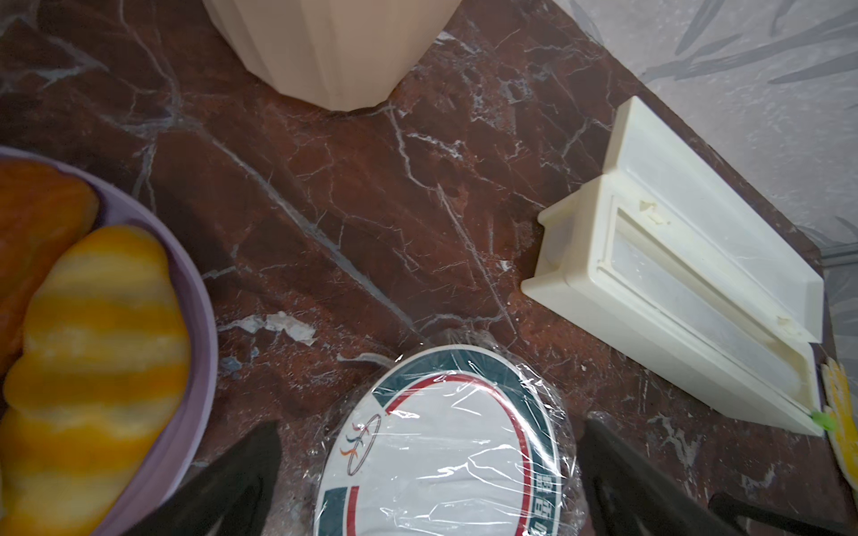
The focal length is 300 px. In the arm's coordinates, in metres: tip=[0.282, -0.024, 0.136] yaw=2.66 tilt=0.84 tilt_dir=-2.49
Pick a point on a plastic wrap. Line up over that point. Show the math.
Plastic wrap: at (448, 453)
Where the gripper would land: (354, 396)
Gap right in the image ≈ 0.070 m
Gap up in the image ≈ -0.040 m
Image right, in the arm's axes = (cos(yaw), sin(yaw)) = (cos(2.66), sin(2.66)) = (-0.886, 0.463)
Image up, in the arm's axes = (-sin(yaw), cos(yaw)) = (-0.463, -0.886)
Move = gap right × image right + gap up × image up = 0.070 × (-0.886, 0.463) + (-0.040) × (-0.463, -0.886) = (-0.044, 0.068) m
Goal = tip + move = (0.282, -0.024) + (-0.044, 0.068) = (0.238, 0.044) m
Distance to move = √((-0.044)² + 0.068²) = 0.081 m
Already lined up (within 0.02 m)? 0.081 ≥ 0.02, so no
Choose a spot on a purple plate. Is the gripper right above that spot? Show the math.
Purple plate: at (159, 475)
Where the gripper would land: (354, 396)
Gap right in the image ≈ -0.090 m
Gap up in the image ≈ -0.027 m
Image right, in the arm's axes = (cos(yaw), sin(yaw)) = (cos(2.66), sin(2.66)) = (-0.886, 0.463)
Image up, in the arm's axes = (-sin(yaw), cos(yaw)) = (-0.463, -0.886)
Move = gap right × image right + gap up × image up = -0.090 × (-0.886, 0.463) + (-0.027) × (-0.463, -0.886) = (0.092, -0.018) m
Goal = tip + move = (0.282, -0.024) + (0.092, -0.018) = (0.374, -0.042) m
Distance to move = √(0.092² + (-0.018)²) = 0.094 m
Lined up (within 0.02 m)? 0.094 ≥ 0.02, so no
